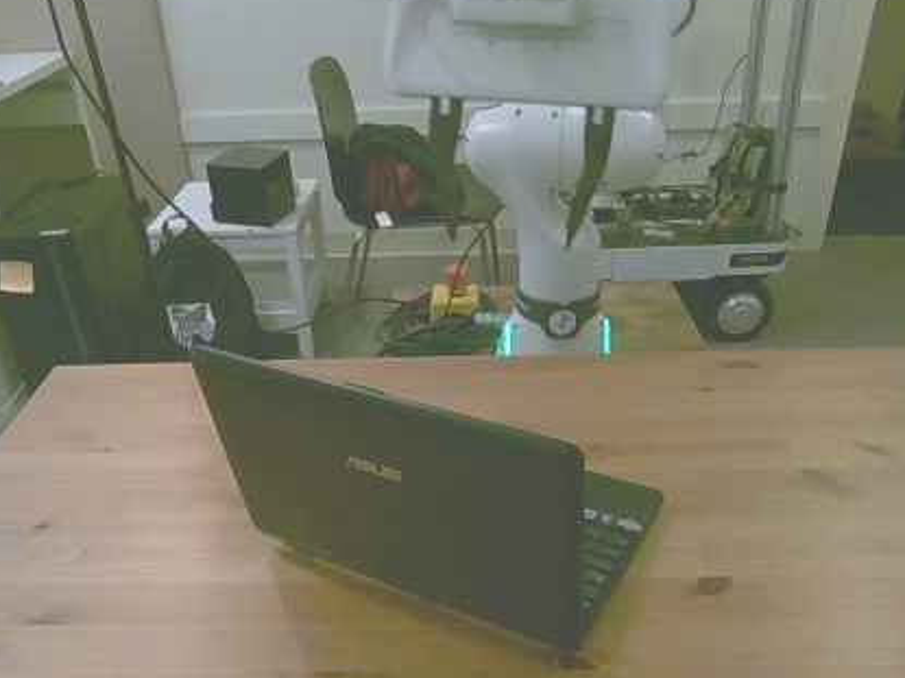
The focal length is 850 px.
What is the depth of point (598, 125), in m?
0.576
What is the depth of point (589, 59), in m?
0.559
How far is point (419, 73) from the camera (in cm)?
58.6
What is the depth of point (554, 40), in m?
0.561
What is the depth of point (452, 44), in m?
0.576
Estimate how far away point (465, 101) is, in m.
0.591
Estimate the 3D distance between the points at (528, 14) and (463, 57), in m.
0.051
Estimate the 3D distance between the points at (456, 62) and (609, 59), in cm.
10.2
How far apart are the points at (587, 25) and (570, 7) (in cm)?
1.6
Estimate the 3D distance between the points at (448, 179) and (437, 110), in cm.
4.8
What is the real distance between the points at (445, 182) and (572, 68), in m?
0.114
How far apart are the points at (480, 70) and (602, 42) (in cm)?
8.2
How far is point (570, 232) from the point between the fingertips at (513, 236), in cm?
4.4
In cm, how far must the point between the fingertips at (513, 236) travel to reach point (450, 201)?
5.3
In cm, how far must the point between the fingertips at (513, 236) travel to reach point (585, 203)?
5.8
